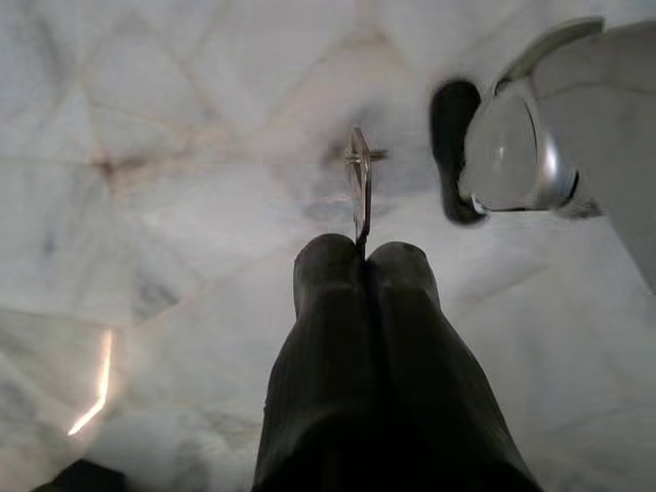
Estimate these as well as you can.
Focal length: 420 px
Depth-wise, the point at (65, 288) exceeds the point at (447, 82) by 29 cm.
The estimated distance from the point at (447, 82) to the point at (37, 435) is 122 cm.
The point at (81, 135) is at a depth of 70 cm.
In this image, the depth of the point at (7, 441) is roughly 106 cm.
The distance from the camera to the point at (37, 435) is 102 cm.
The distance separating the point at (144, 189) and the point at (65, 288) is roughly 32 cm.
